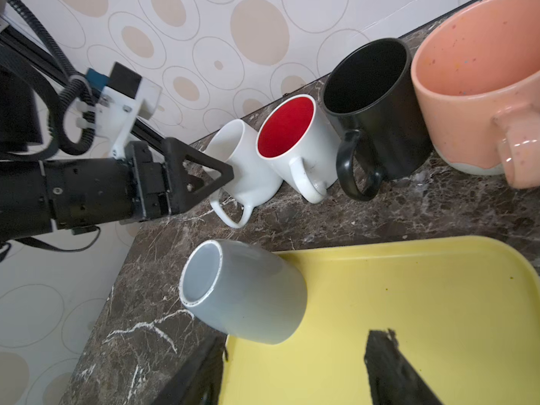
tool tip to the white mug @ (253,187) along axis: 25 cm
gripper tip distance to the yellow tray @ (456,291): 15 cm
the black mug @ (380,117) offset from gripper (L/R): right: 7 cm
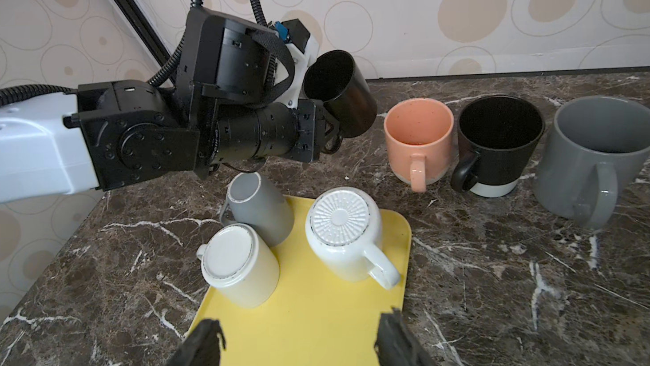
tool tip to the yellow tray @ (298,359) along axis: 16 cm
gripper tip distance to the small grey mug @ (606,134): 42 cm
the black mug @ (502,125) offset from gripper (L/R): right: 27 cm
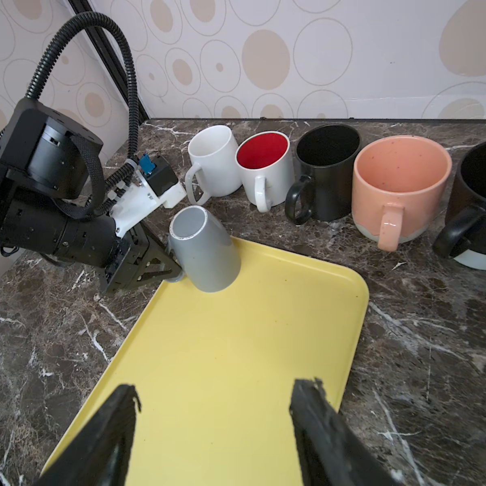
tool tip to the black mug @ (329,146) along axis: 33 cm
gripper tip distance to the white mug @ (210,156): 39 cm
the black mug @ (329,146) offset from gripper (L/R): right: 17 cm
